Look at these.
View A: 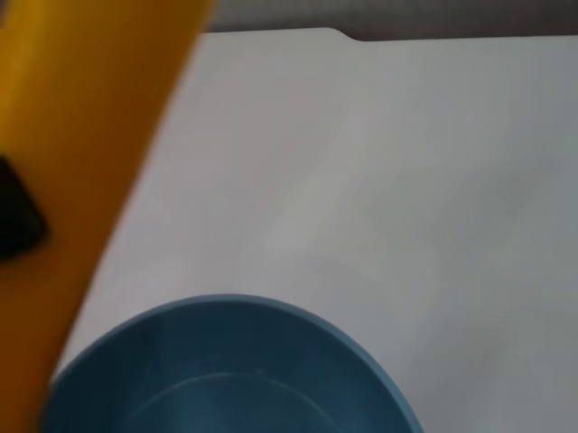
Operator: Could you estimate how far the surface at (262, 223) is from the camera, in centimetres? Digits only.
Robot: 44.0
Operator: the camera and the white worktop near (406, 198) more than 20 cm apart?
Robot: yes
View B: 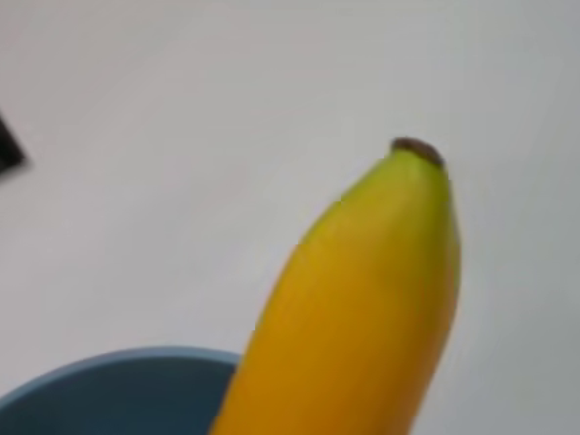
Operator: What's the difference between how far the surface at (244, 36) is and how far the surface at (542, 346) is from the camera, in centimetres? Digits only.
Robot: 22.6
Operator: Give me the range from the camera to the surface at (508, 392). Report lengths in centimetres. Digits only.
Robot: 33.5
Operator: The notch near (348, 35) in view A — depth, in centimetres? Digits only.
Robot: 58.8
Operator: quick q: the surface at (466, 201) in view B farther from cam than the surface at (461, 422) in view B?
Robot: yes
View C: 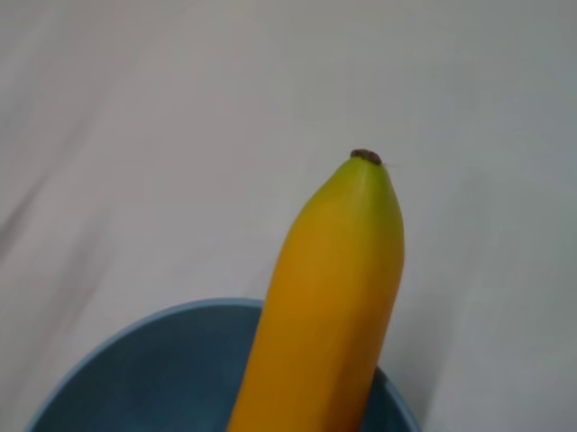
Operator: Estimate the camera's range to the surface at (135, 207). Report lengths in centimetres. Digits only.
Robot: 36.5
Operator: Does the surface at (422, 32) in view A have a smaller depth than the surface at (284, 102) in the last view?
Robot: no
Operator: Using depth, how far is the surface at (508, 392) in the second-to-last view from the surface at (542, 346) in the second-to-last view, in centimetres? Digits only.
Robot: 2.5
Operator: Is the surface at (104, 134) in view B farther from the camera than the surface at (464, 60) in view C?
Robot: yes
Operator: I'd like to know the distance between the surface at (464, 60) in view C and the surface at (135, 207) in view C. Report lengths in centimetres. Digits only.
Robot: 23.2
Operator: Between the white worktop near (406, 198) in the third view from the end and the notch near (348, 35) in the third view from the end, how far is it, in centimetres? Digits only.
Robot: 26.2
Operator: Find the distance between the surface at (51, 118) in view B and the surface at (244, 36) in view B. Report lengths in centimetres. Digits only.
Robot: 15.4
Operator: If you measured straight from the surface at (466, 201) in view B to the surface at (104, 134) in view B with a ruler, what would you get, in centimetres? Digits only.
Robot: 26.6
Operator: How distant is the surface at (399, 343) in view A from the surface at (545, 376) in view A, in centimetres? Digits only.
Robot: 8.1
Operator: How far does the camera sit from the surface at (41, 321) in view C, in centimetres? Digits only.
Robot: 34.2
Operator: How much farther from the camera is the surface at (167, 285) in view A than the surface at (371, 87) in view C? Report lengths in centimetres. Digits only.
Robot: 8.3
